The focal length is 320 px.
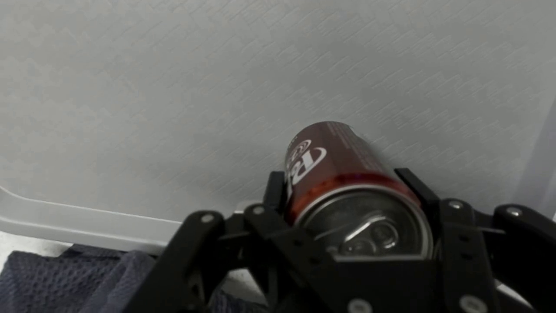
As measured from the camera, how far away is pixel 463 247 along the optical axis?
0.089m

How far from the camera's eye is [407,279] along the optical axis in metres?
0.085

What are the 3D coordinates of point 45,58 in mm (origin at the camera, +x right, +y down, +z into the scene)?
(-149, -60, 201)

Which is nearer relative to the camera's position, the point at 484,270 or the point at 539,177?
the point at 484,270

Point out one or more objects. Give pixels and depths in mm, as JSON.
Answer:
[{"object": "red can", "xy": [336, 152], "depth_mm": 150}]

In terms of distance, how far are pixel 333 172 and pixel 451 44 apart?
12.9cm

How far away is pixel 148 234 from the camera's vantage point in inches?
9.03

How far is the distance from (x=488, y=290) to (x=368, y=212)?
0.177ft

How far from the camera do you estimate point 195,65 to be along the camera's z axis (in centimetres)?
20.1

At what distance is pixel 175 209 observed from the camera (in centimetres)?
23.2

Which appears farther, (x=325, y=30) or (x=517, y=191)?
(x=517, y=191)

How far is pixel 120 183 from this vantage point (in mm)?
227

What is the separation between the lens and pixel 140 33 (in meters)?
0.196

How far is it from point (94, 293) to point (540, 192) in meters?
0.314

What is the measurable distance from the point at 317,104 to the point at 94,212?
18.0 centimetres

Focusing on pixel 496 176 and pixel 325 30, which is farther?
pixel 496 176

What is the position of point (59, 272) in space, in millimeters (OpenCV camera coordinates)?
(-148, 80, 213)

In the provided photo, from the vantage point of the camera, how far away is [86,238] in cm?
22.5
